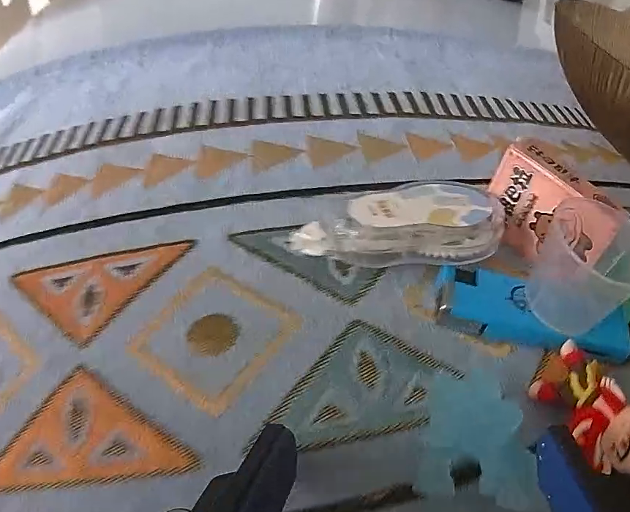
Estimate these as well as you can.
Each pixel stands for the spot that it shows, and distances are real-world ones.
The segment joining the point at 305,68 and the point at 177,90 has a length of 81 mm.
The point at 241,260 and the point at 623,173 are 235 mm apart.
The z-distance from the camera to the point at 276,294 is 159 mm.
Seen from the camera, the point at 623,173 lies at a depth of 233 mm.
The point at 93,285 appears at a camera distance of 159 mm.
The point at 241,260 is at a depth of 168 mm.
